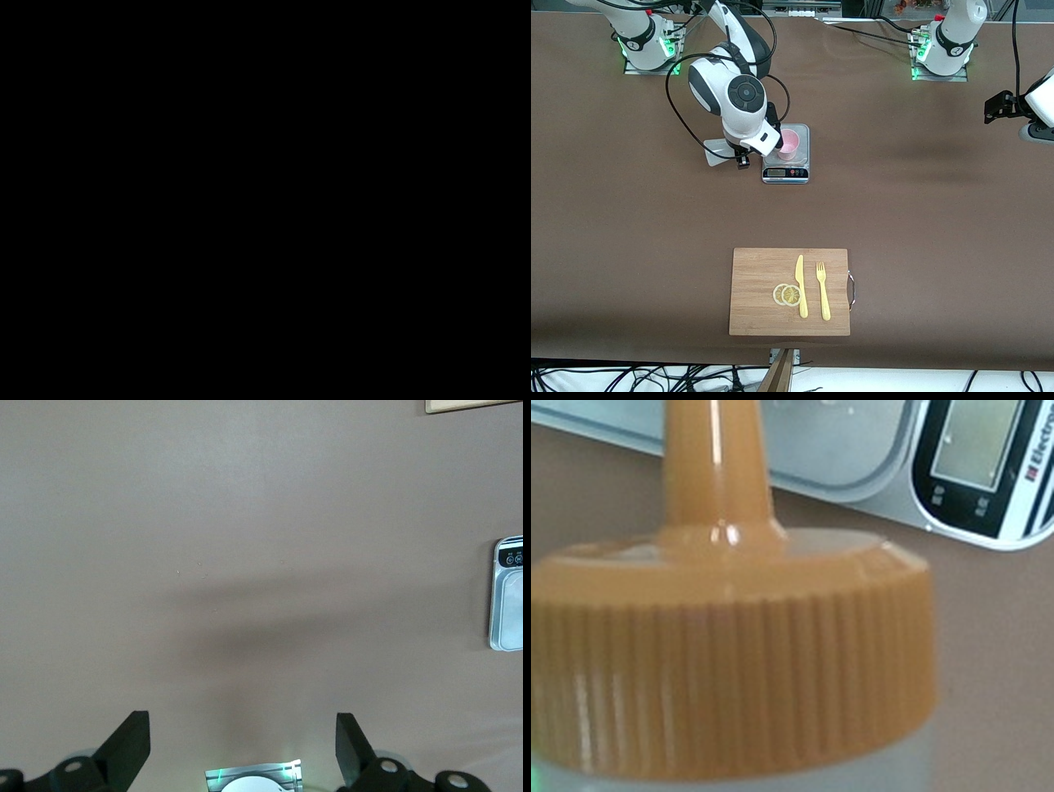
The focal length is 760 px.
spatial distance the sauce @ (721, 783) to point (915, 541) (centimeters) = 20.7
camera range to point (902, 749) (centimeters) = 28.3
distance from point (894, 701) to point (607, 403) (centimeters) = 13.2
